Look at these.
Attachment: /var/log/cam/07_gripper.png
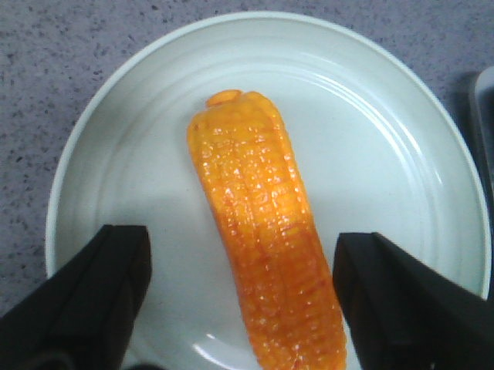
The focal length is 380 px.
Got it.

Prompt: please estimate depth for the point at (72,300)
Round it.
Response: ~8 cm

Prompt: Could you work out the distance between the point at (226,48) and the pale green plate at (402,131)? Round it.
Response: ~10 cm

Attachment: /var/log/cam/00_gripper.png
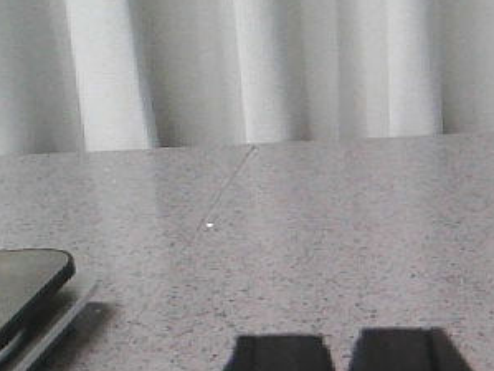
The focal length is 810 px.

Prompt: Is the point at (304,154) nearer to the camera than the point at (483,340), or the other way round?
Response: the point at (483,340)

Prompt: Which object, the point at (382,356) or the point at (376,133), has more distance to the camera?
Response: the point at (376,133)

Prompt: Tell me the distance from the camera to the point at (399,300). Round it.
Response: ~41 cm

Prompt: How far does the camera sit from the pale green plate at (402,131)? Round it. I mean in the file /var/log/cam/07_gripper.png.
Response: ~20 cm

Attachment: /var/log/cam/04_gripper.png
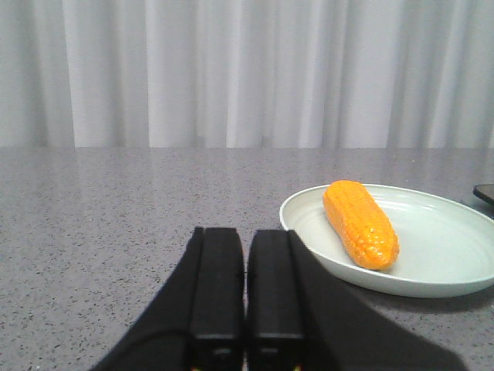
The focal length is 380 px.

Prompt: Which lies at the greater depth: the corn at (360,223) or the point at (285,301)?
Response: the corn at (360,223)

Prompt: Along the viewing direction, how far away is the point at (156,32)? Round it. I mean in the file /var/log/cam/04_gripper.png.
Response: ~65 cm

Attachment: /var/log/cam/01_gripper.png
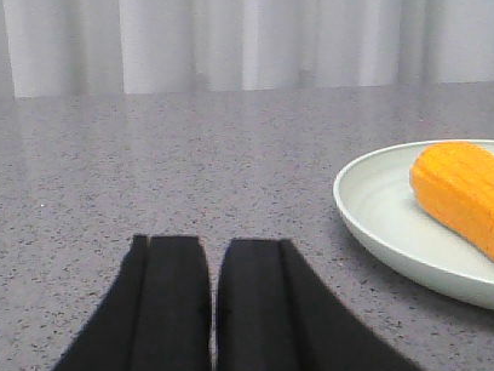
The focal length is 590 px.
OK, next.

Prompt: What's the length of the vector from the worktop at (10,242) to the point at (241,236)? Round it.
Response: ~14 cm

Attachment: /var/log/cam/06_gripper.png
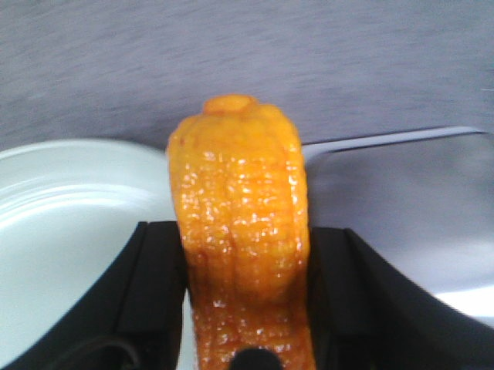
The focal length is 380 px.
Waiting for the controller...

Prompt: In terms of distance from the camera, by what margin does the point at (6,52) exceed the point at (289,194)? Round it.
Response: ~11 cm

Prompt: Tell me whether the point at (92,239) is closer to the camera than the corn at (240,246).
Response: no

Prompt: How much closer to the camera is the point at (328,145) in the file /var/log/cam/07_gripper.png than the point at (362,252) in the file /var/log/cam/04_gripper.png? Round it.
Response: 10 cm

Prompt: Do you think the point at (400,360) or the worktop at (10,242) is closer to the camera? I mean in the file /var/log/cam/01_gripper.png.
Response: the point at (400,360)

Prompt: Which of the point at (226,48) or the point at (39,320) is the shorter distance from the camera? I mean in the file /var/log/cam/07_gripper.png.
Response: the point at (39,320)

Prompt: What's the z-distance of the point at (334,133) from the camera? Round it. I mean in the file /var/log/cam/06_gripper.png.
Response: ~25 cm

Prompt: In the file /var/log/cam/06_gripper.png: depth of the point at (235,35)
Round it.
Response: ~25 cm

